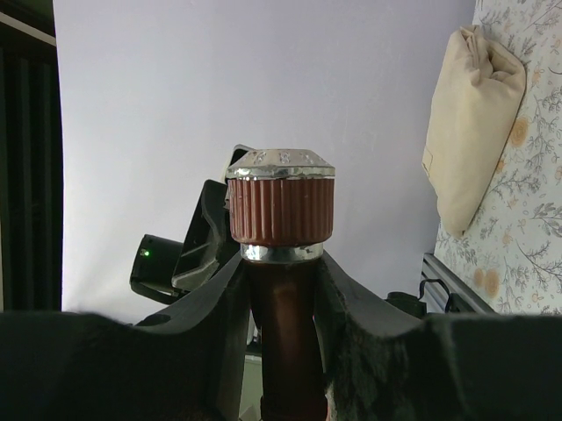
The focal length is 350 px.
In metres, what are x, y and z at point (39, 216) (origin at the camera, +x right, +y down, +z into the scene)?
(-1.553, 0.011, 2.155)

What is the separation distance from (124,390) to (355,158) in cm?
75.9

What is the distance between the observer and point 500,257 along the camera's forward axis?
44.3 centimetres

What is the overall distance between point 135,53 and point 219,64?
201 mm

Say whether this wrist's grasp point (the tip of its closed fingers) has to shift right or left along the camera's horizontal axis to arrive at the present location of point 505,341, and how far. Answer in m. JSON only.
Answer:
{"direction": "right", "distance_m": 0.022}

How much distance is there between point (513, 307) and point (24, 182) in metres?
2.367

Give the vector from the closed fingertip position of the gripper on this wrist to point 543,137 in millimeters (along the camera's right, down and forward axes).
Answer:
(292, -105, 232)

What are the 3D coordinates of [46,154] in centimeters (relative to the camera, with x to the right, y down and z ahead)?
(-143.8, -36.1, 205.4)

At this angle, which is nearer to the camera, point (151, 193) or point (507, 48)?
point (507, 48)

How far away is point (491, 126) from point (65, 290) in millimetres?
1034

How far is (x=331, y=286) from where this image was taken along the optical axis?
9.9 cm

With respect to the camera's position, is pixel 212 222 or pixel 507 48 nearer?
pixel 212 222

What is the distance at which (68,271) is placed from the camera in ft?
2.976

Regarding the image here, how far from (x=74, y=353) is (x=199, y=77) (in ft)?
2.721

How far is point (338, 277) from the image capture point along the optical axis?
0.107m

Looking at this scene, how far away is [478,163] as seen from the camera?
47.9 centimetres

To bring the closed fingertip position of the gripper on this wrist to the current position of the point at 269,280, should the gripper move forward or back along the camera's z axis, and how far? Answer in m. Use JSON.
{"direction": "back", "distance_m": 0.036}

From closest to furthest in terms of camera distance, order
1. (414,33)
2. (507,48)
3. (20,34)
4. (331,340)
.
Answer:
1. (331,340)
2. (507,48)
3. (414,33)
4. (20,34)

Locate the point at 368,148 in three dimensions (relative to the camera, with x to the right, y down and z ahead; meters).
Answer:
(0.185, -0.145, 0.754)

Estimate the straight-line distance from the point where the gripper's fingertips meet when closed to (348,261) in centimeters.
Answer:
67.6

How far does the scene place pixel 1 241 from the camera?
6.313 ft

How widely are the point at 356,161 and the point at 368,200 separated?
0.298 ft

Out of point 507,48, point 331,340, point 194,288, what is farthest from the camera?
point 507,48

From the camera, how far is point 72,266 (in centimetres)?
90.2

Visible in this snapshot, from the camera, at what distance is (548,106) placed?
37.8 centimetres

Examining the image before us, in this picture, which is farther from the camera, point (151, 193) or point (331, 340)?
point (151, 193)

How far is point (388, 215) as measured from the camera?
773 millimetres
